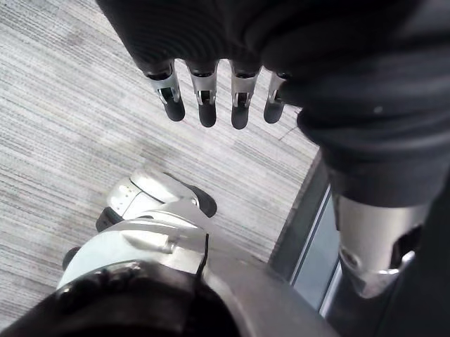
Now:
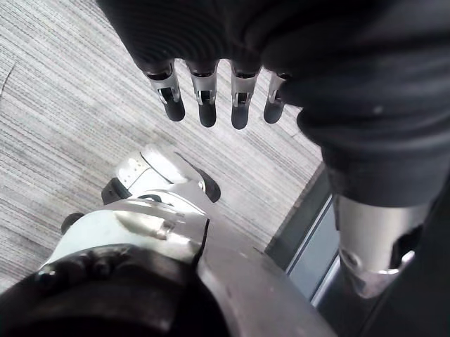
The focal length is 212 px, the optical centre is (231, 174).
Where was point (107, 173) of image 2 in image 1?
[101, 203]
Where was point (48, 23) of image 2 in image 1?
[25, 68]
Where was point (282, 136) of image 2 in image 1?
[270, 141]
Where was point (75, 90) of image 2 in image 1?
[59, 128]
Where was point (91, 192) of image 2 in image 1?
[88, 225]
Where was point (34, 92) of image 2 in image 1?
[19, 136]
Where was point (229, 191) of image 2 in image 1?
[225, 202]
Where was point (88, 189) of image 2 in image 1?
[84, 222]
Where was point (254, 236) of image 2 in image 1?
[256, 244]
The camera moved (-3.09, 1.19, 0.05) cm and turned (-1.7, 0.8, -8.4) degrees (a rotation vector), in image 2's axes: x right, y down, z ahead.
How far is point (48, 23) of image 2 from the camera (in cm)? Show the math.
Match in image 1: (25, 68)
Lens distortion: small
Without the rotation = (25, 68) rotated by (1.7, -0.8, 8.4) degrees = (34, 28)
Parallax in x = 34 - 48 = -14 px
Pixels from centre = 34 - 231 = -197 px
Depth = (focal length * move right - pixels from centre * move ahead) / parallax = (212 * (-3.09) - (-197) * 0.05) / (-14) = (-655.08 - (-9.85)) / (-14) = -645.23 / (-14) = 46.1 cm
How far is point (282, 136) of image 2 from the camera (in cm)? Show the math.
Match in image 1: (270, 141)
Lens distortion: small
Without the rotation = (270, 141) rotated by (1.7, -0.8, 8.4) degrees = (272, 141)
Parallax in x = 272 - 282 = -10 px
Pixels from centre = 272 - 231 = 41 px
Depth = (focal length * move right - pixels from centre * move ahead) / parallax = (212 * (-3.09) - 41 * 0.05) / (-10) = (-655.08 - 2.05) / (-10) = -657.13 / (-10) = 65.7 cm
